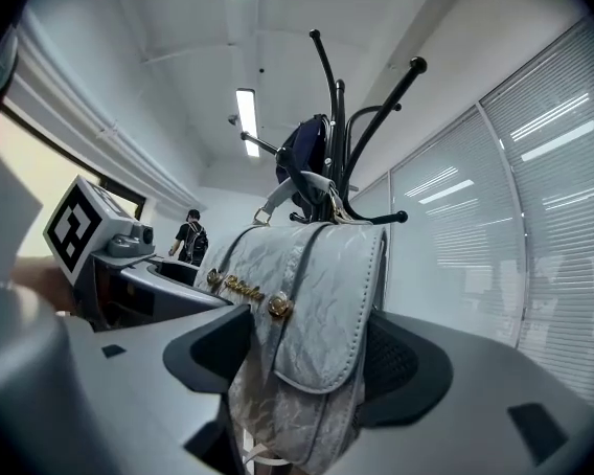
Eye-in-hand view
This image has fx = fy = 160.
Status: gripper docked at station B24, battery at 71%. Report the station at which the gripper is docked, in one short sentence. The gripper is docked at station B24.
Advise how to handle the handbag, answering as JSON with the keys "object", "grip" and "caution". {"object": "handbag", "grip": "hold it gently but securely by the body or the top handle", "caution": "avoid squashing it or scratching the gold-coloured details"}
Need the farther of pixel [398, 297] and pixel [196, 205] from the camera. Pixel [196, 205].
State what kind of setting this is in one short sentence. It is an indoor room that looks like an office, with white walls and glass panels with blinds.
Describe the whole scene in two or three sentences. A gripper's jaws are around a pale grey or white handbag with gold-coloured details, in front of a black coat stand with a dark item hanging on it. A person in dark clothes stands in the background on the left, near a white block with a black-and-white marker pattern. The room has white walls, a ceiling light and glass panels with blinds on the right.
